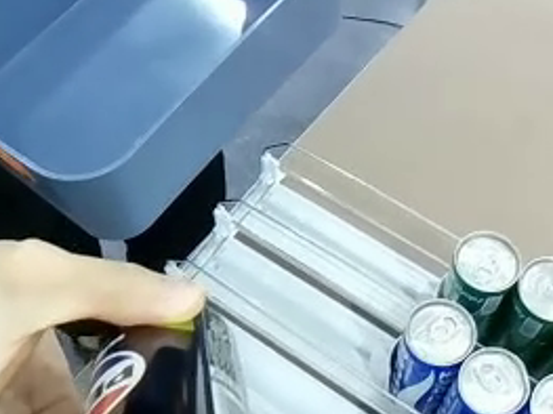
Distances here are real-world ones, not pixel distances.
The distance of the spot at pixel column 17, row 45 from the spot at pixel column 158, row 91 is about 0.116 m.
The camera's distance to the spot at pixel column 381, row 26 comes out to 2.138 m.
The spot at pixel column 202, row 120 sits 0.458 m from the camera.
